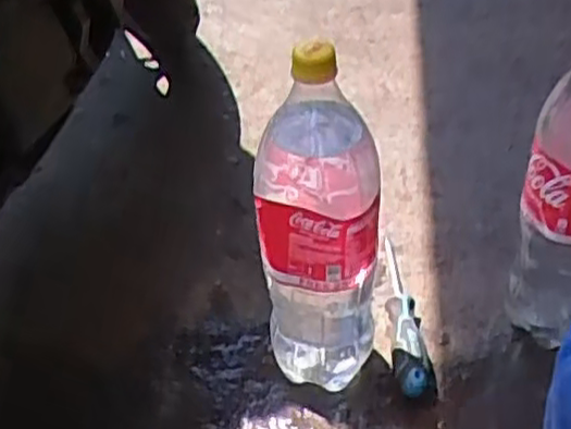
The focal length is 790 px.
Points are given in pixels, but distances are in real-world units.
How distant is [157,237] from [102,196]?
0.280ft

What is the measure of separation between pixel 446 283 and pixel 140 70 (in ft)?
1.745

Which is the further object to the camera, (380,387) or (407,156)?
(407,156)

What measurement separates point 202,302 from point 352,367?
17.6 centimetres

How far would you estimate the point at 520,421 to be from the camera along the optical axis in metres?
0.710

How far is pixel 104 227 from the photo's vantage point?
0.900 metres

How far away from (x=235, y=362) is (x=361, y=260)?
8.41 inches

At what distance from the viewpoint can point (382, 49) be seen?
1.268 meters

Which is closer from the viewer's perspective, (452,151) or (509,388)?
(509,388)

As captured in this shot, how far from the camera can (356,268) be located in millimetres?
607

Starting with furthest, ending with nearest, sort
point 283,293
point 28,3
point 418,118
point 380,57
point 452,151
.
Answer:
point 380,57
point 418,118
point 452,151
point 283,293
point 28,3

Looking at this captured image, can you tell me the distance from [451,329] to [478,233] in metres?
0.155

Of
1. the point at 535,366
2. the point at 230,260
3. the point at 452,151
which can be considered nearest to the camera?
the point at 535,366

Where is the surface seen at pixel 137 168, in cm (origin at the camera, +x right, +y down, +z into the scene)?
(-18.0, -5.6, 95.9)

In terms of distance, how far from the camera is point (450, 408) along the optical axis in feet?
2.363

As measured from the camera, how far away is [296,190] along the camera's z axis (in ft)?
1.919

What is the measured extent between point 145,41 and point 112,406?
1.817 ft

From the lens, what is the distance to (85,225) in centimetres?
89.8

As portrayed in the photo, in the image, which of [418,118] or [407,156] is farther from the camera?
[418,118]

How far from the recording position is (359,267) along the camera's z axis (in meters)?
0.606

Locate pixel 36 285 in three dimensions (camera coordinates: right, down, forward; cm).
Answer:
(-26.7, 7.7, 84.7)

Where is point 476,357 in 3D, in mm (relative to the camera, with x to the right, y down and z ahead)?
(186, 139, 763)

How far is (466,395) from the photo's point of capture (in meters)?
0.729
